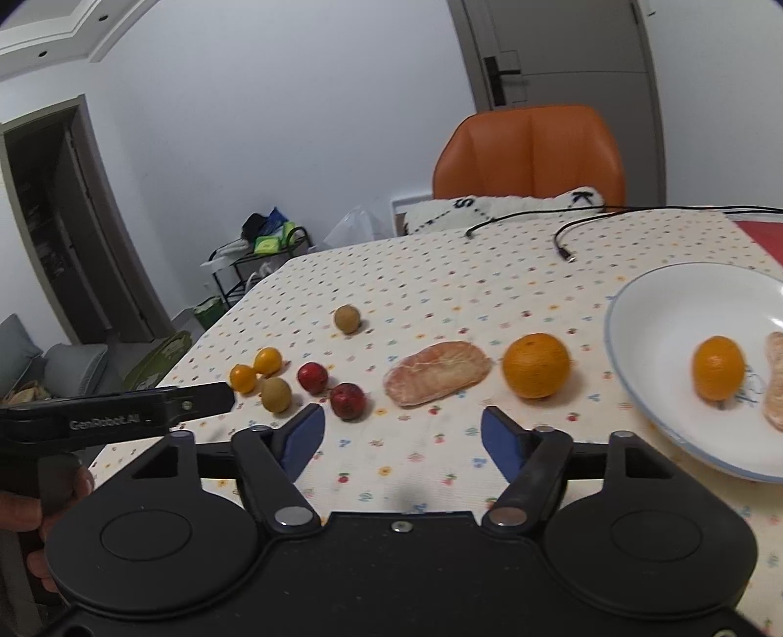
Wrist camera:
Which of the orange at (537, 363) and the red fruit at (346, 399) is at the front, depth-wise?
the orange
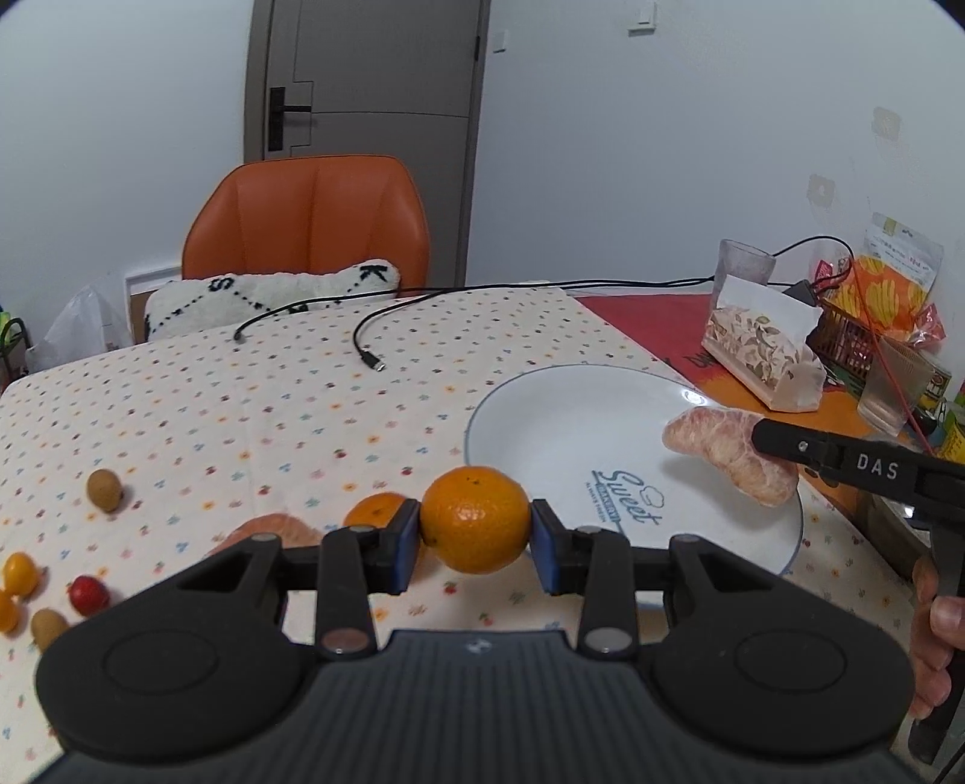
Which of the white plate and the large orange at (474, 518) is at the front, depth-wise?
the large orange
